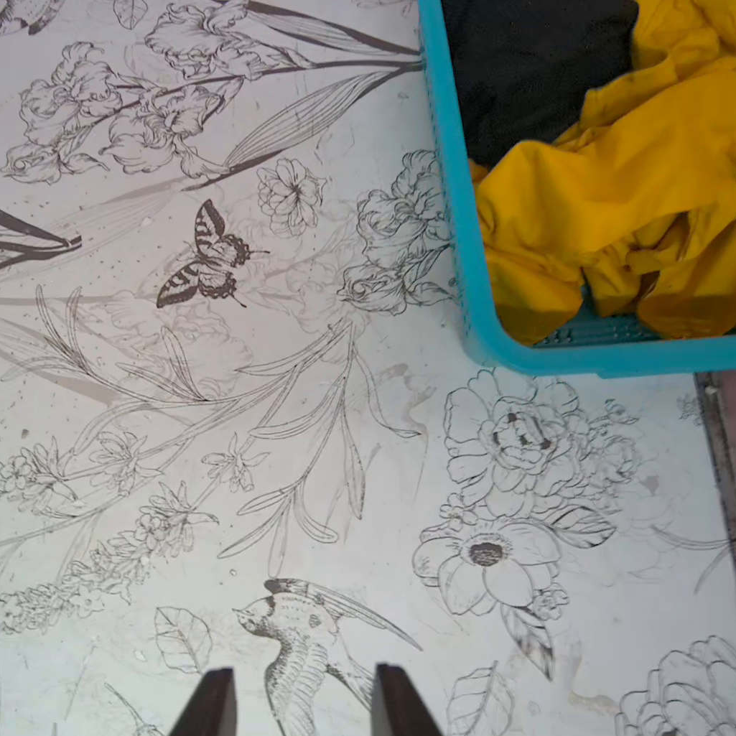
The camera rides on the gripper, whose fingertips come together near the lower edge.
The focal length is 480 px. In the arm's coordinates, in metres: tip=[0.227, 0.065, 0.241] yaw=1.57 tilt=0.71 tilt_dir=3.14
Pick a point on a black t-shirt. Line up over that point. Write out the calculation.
Black t-shirt: at (528, 65)
Going straight down, the gripper lands at: (304, 596)
Offset right in the picture ~ 0.140 m
Offset up in the picture ~ 0.305 m
Picture right, in the arm's axes = (cos(yaw), sin(yaw)) = (cos(1.57), sin(1.57)) = (0.001, 1.000)
Picture up, in the arm's axes = (-sin(yaw), cos(yaw)) = (-1.000, 0.001)
Move = offset right * picture right + offset up * picture up = 0.140 * (0.001, 1.000) + 0.305 * (-1.000, 0.001) = (-0.305, 0.140) m
Goal = tip + move = (0.227, 0.065) + (-0.305, 0.140) = (-0.078, 0.205) m
Length of the move = sqrt((-0.305)**2 + 0.140**2) = 0.336 m
Already lined up (within 0.02 m)? 0.336 >= 0.02, so no
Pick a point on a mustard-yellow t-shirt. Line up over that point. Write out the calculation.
Mustard-yellow t-shirt: at (653, 187)
Going straight down, the gripper lands at: (304, 596)
Offset right in the picture ~ 0.188 m
Offset up in the picture ~ 0.205 m
Picture right, in the arm's axes = (cos(yaw), sin(yaw)) = (cos(1.57), sin(1.57)) = (0.001, 1.000)
Picture up, in the arm's axes = (-sin(yaw), cos(yaw)) = (-1.000, 0.001)
Move = offset right * picture right + offset up * picture up = 0.188 * (0.001, 1.000) + 0.205 * (-1.000, 0.001) = (-0.205, 0.188) m
Goal = tip + move = (0.227, 0.065) + (-0.205, 0.188) = (0.022, 0.253) m
Length of the move = sqrt((-0.205)**2 + 0.188**2) = 0.278 m
Already lined up (within 0.02 m)? 0.278 >= 0.02, so no
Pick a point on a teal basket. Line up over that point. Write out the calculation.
Teal basket: at (671, 352)
Going straight down, the gripper lands at: (304, 596)
Offset right in the picture ~ 0.189 m
Offset up in the picture ~ 0.121 m
Picture right, in the arm's axes = (cos(yaw), sin(yaw)) = (cos(1.57), sin(1.57)) = (0.001, 1.000)
Picture up, in the arm's axes = (-sin(yaw), cos(yaw)) = (-1.000, 0.001)
Move = offset right * picture right + offset up * picture up = 0.189 * (0.001, 1.000) + 0.121 * (-1.000, 0.001) = (-0.121, 0.189) m
Goal = tip + move = (0.227, 0.065) + (-0.121, 0.189) = (0.106, 0.254) m
Length of the move = sqrt((-0.121)**2 + 0.189**2) = 0.224 m
Already lined up (within 0.02 m)? 0.224 >= 0.02, so no
